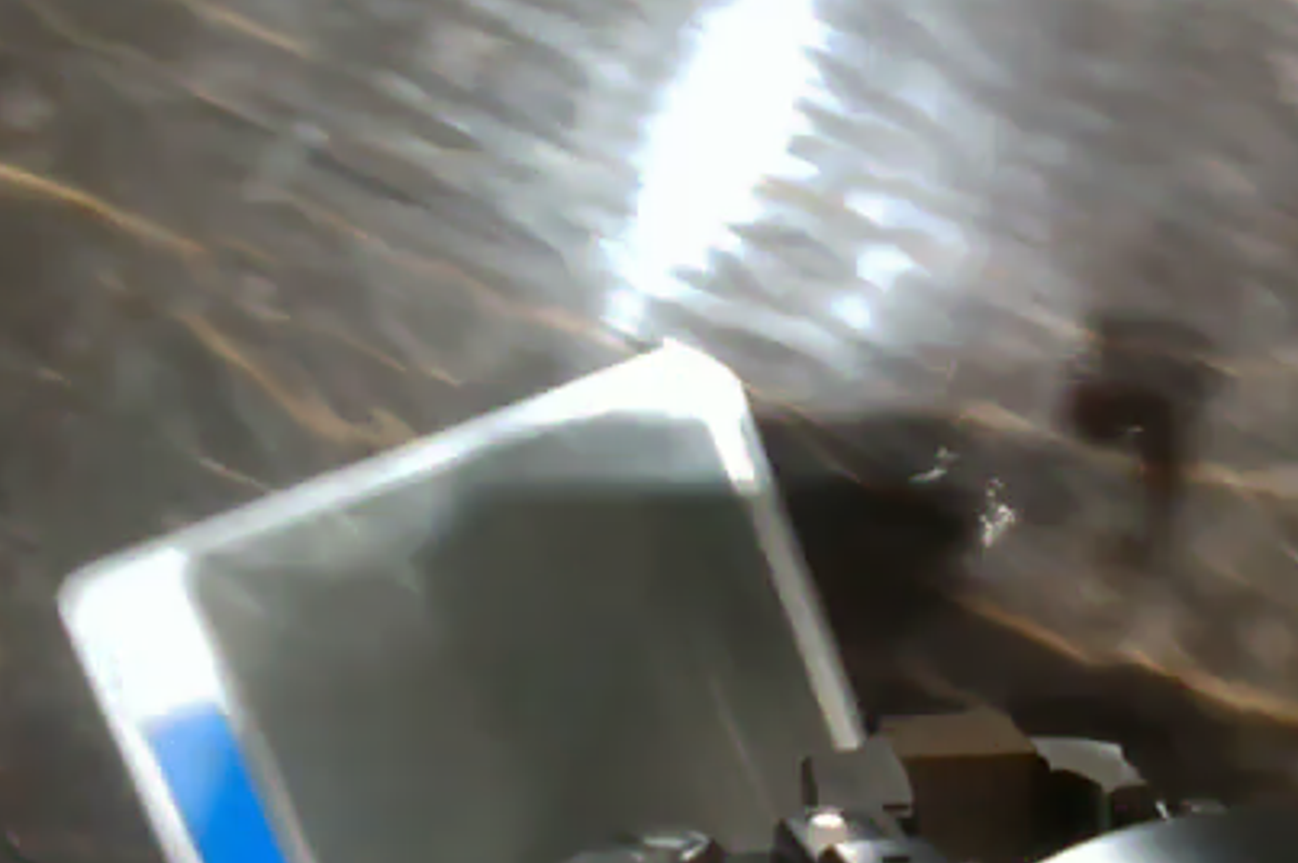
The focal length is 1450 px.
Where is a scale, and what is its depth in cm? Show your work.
Pixel: (465, 664)
Edges: (146, 809), (800, 563)
Size in the image = sqrt((800 - 146)^2 + (809 - 563)^2) = 699 px
True size ≈ 13.1 cm
Distance from the camera = focal length * true size / size in the image = 1450 * 13.1 / 699 = 27.2 cm
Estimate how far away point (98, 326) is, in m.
0.269
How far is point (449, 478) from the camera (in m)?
0.268
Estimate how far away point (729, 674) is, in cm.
27.6
